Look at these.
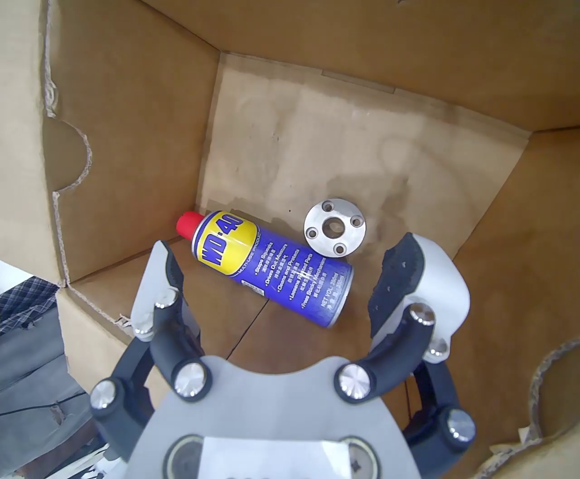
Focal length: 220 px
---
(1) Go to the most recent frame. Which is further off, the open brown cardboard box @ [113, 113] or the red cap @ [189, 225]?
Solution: the red cap
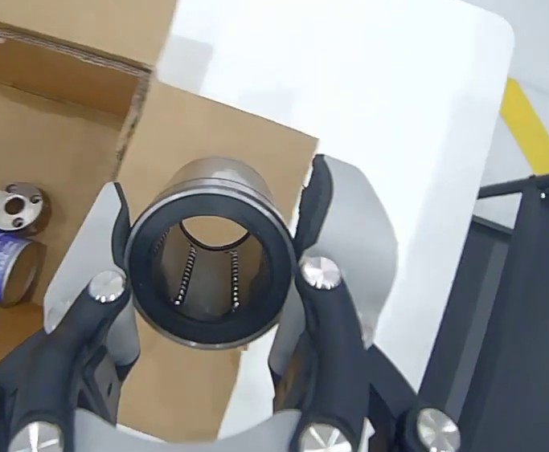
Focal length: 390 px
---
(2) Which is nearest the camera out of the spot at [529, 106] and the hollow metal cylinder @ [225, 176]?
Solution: the hollow metal cylinder @ [225, 176]
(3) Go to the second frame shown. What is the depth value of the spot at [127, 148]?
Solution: about 24.3cm
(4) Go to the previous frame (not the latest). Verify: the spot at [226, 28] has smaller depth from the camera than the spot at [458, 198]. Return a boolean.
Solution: true
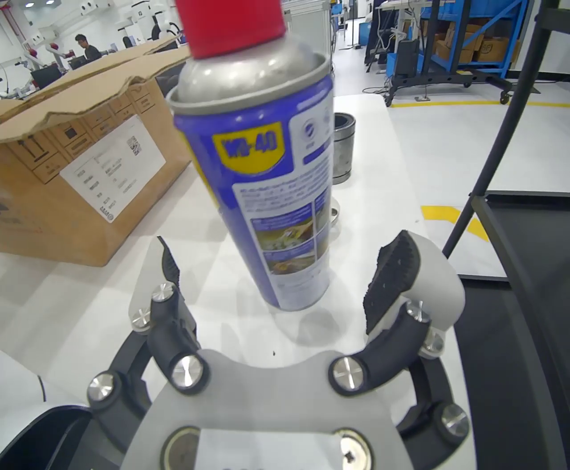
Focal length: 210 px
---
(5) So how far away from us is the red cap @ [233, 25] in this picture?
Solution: about 5.8cm
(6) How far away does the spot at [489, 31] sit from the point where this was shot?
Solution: about 181.8cm
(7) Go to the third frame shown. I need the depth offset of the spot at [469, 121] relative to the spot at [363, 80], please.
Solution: about -110.3cm
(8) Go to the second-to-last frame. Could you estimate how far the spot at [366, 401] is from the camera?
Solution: about 7.5cm
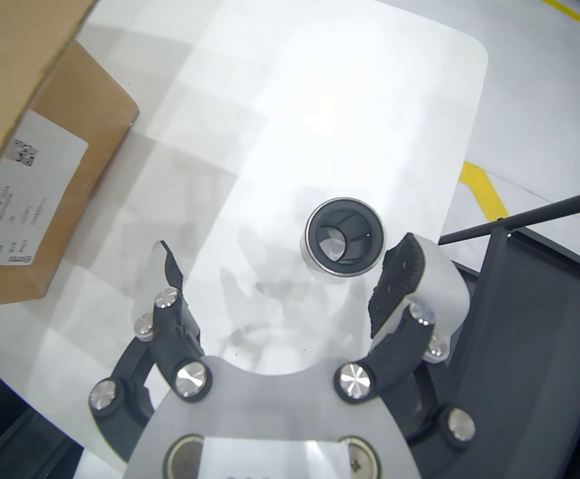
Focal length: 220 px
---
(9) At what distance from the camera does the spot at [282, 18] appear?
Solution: about 24.5cm
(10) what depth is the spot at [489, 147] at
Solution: about 87.0cm
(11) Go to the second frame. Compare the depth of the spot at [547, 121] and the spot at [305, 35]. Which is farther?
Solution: the spot at [547, 121]
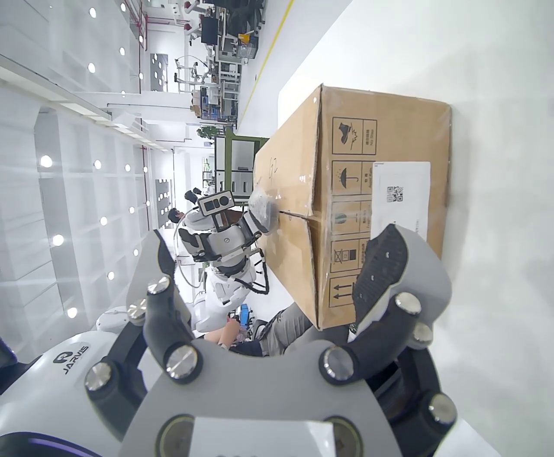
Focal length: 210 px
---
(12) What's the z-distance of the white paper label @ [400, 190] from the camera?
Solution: about 21.0cm
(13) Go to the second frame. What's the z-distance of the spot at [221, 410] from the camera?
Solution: about 26.4cm
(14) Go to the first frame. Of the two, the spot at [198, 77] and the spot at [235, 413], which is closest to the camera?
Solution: the spot at [235, 413]
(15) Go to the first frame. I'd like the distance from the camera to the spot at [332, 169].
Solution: about 20.9cm
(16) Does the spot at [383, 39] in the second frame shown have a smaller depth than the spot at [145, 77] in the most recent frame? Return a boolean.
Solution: true
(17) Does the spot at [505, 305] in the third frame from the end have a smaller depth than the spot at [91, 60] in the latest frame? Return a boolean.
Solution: true
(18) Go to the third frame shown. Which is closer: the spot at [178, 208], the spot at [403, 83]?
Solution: the spot at [178, 208]
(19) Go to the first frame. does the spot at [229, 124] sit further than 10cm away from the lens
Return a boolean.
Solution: true
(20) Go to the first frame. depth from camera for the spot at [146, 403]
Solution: about 6.7cm
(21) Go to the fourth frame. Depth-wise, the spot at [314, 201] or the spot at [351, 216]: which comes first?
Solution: the spot at [351, 216]
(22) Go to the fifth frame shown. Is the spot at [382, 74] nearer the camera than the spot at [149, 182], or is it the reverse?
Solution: the spot at [382, 74]
